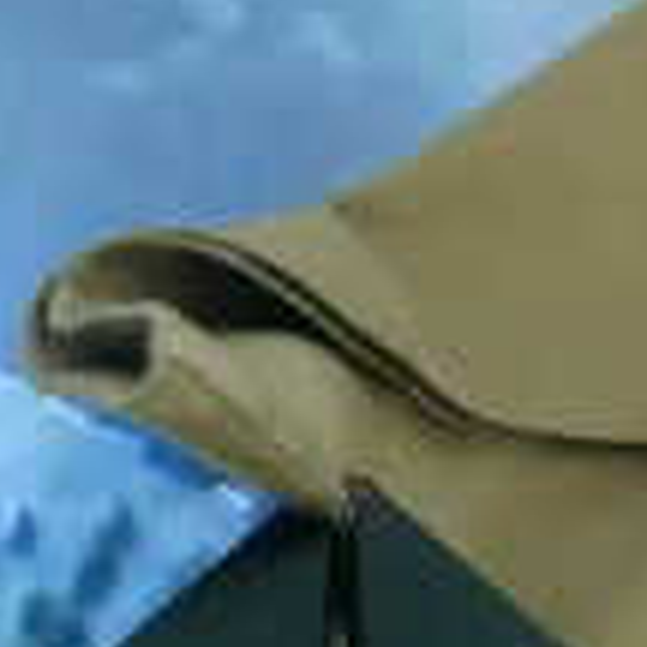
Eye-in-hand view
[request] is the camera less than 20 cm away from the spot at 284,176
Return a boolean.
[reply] False
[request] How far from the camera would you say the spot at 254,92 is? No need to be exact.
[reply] 35 cm
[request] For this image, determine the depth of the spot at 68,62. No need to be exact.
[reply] 34 cm
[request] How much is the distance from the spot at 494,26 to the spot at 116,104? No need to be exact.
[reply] 10 cm
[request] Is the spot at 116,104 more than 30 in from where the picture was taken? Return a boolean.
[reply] False
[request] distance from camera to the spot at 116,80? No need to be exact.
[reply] 34 cm
